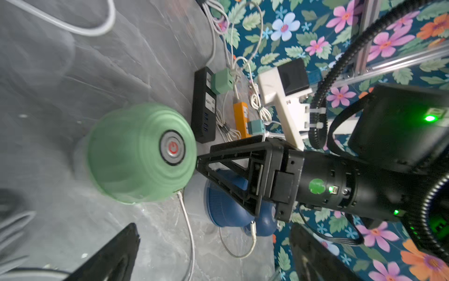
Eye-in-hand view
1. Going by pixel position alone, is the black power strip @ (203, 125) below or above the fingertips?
above
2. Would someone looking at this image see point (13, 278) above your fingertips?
no
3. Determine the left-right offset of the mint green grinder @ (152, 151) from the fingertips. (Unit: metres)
left by 0.05 metres
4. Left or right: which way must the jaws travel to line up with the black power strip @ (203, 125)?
left
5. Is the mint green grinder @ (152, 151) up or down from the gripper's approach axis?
up
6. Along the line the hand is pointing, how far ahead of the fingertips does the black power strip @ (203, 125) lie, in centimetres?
23 centimetres
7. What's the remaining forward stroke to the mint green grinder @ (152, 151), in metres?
0.04 metres
